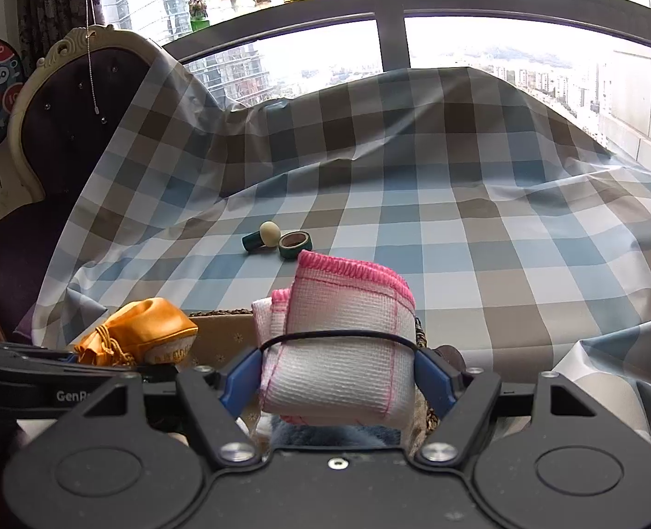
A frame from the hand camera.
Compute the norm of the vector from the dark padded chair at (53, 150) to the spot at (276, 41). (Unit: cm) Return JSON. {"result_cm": 67.0}
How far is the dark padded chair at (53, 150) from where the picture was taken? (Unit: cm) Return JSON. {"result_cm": 64.1}
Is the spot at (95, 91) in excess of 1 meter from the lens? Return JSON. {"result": false}
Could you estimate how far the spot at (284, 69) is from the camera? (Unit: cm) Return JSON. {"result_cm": 87.4}
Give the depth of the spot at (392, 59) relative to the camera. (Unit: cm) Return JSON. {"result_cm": 71.0}
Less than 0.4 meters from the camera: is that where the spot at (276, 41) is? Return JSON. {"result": false}
